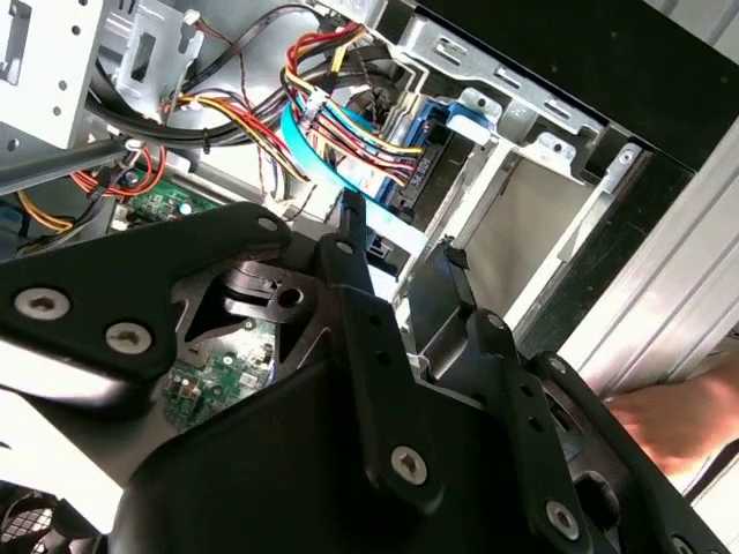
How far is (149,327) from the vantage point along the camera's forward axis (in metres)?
0.068

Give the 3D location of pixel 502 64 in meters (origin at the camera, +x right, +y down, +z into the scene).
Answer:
(0.048, -0.074, 0.160)

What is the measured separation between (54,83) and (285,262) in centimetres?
13.2

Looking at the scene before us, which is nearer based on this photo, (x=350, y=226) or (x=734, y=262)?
(x=350, y=226)

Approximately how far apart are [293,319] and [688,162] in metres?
0.157

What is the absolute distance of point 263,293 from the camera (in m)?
0.109

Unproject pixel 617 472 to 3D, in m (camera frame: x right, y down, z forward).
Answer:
(0.052, 0.041, 0.094)

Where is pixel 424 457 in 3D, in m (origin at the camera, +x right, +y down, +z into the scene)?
(0.008, 0.027, 0.066)

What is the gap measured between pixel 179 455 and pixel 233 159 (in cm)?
30.6

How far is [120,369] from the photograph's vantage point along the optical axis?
61 mm

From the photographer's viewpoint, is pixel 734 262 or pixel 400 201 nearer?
pixel 400 201

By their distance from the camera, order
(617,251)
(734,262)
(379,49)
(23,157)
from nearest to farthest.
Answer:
(617,251) < (23,157) < (379,49) < (734,262)

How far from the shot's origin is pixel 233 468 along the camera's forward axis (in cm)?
6.0

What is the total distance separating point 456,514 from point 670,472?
413mm

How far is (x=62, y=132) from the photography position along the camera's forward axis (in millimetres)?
174

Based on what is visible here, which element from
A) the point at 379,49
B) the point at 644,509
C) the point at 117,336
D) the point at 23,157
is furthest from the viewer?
the point at 379,49

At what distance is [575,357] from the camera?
0.410m

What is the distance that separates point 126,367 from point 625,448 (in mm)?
98

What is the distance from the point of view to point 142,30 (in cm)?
25.2

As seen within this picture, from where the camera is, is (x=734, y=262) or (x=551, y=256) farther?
(x=734, y=262)

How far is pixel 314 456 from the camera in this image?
67 millimetres

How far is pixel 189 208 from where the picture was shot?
1.076 feet

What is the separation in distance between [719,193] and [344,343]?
39.5 centimetres
